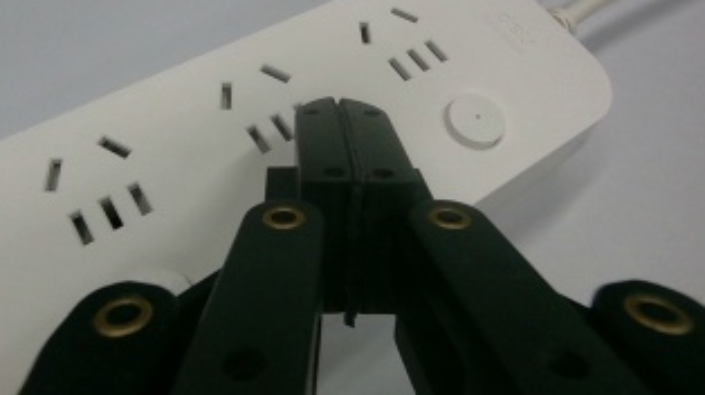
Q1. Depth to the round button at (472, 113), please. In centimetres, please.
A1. 12.1 cm

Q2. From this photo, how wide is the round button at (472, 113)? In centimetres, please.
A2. 1.5 cm

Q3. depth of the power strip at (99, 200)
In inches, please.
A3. 4.0 in

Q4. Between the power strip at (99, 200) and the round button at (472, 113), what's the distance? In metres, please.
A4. 0.089 m

